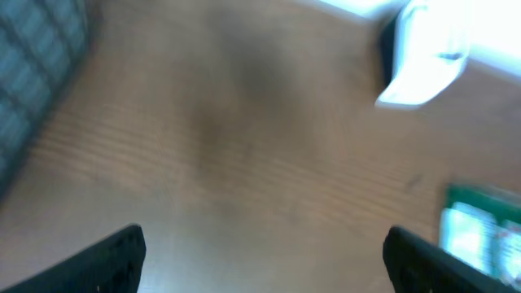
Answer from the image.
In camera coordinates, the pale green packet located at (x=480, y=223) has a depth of 36.8cm.
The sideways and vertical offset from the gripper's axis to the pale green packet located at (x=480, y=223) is 30.8cm right and 18.6cm down.
